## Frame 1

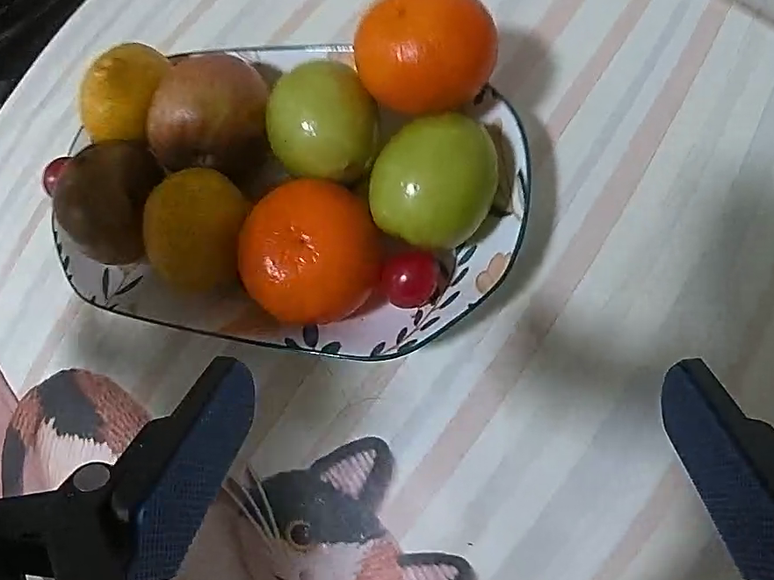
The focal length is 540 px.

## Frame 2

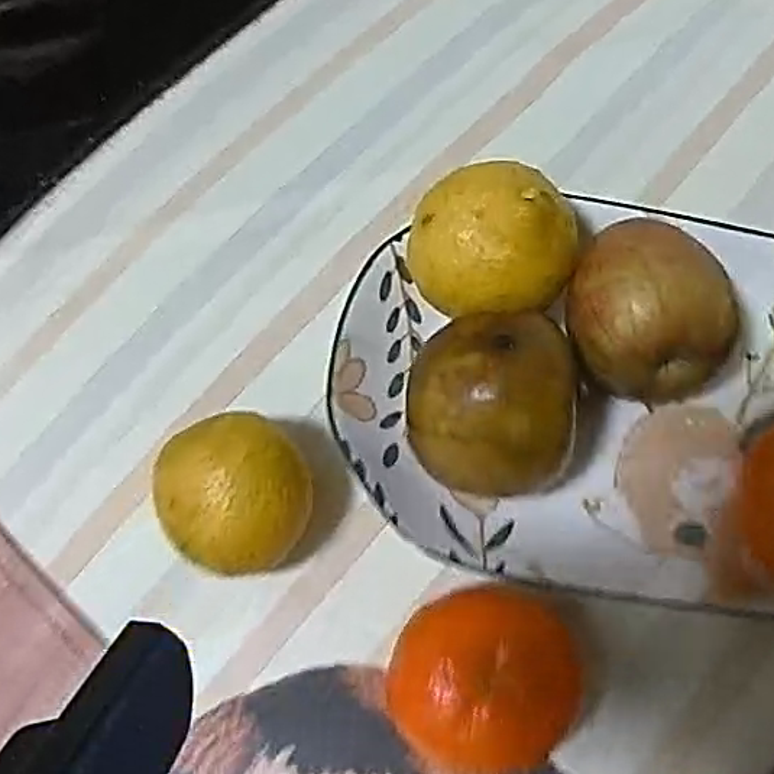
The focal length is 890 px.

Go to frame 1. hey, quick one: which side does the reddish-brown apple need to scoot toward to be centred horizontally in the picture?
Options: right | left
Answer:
right
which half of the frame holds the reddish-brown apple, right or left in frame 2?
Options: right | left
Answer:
right
